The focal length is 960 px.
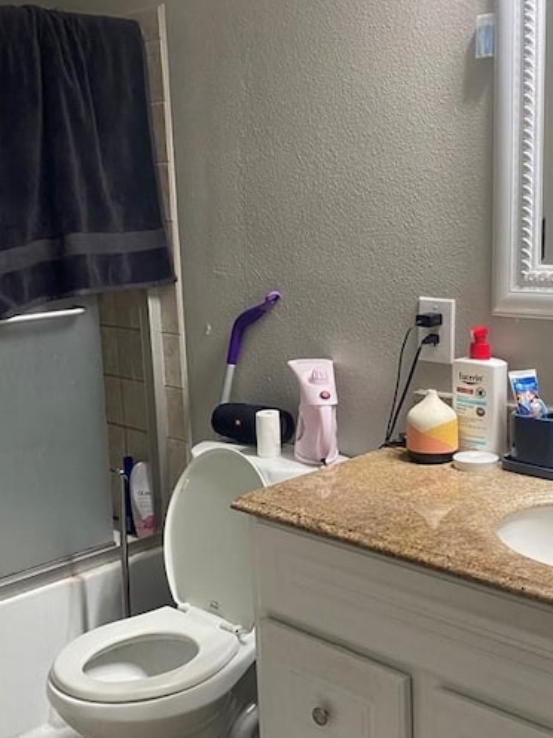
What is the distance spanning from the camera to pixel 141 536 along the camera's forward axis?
250 centimetres

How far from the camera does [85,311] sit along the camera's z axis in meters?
2.34

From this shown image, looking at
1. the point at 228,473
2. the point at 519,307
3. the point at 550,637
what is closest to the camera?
the point at 550,637

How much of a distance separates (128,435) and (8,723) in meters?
0.78

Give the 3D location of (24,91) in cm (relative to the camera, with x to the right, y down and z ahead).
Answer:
(-56, -62, 215)

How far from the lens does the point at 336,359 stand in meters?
2.08

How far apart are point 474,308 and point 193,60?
0.95 m

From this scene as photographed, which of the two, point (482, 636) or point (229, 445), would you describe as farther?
point (229, 445)

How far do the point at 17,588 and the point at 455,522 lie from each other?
124 cm

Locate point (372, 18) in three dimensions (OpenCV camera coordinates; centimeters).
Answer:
(19, -69, 189)

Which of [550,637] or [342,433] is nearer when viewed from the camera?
[550,637]

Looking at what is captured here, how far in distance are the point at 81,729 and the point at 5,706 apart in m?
0.53

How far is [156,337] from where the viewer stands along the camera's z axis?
246cm

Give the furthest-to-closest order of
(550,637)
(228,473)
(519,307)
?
(228,473), (519,307), (550,637)

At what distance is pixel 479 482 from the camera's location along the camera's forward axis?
1.63m

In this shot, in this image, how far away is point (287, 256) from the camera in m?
2.14

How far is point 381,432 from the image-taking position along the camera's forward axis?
2.03 metres

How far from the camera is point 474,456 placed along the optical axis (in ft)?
5.68

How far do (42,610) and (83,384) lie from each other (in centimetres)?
56

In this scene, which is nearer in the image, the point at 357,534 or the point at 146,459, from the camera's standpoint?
the point at 357,534

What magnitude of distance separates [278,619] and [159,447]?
101 centimetres

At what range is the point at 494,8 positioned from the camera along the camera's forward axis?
169 centimetres

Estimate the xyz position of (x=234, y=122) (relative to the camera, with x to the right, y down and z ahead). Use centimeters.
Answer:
(-10, -56, 221)
